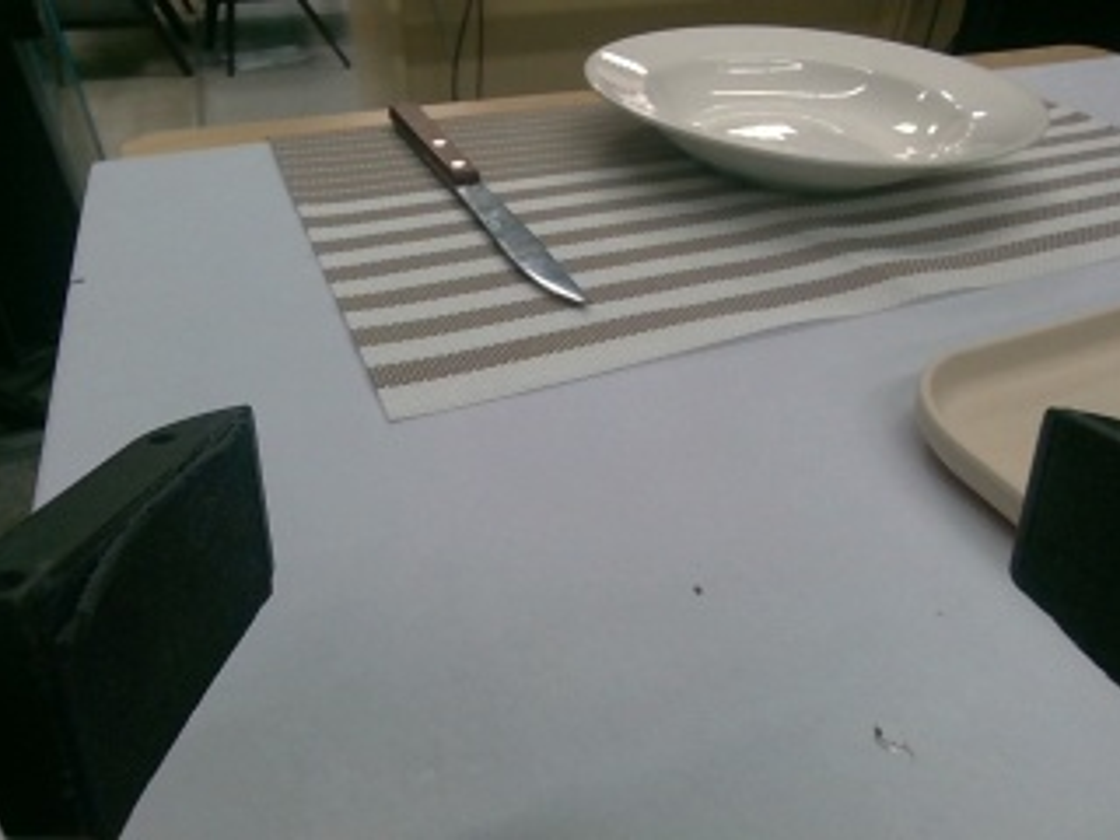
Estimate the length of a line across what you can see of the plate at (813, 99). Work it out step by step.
Actual size ~ 19.1 cm
Edge pixels: (601, 94), (1045, 126)
Size in pixels = sqrt((1045 - 601)**2 + (126 - 94)**2) = 445 px
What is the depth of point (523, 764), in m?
0.139
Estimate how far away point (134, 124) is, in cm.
223.3
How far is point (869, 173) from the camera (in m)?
0.292
